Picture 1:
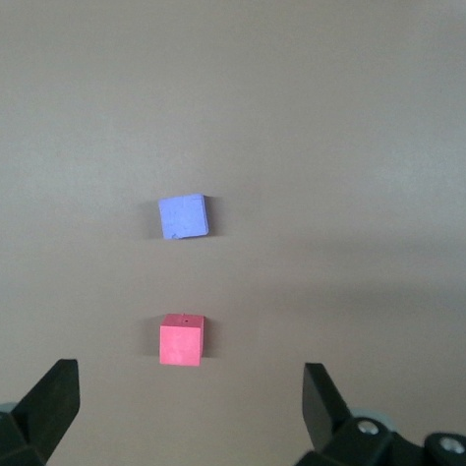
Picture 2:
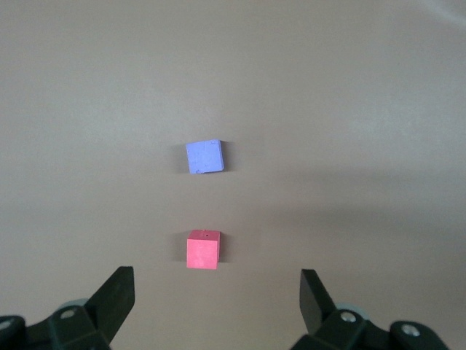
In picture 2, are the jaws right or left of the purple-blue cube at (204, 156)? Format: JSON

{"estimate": "right"}

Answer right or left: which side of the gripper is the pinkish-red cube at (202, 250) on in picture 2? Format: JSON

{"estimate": "left"}

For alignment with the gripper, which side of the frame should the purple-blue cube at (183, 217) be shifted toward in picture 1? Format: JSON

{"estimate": "right"}

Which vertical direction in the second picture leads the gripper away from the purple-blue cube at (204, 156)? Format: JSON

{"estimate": "down"}

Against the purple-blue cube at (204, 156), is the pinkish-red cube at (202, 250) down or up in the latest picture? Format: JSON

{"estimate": "down"}

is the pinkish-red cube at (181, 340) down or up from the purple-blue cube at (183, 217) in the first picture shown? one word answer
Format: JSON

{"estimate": "down"}

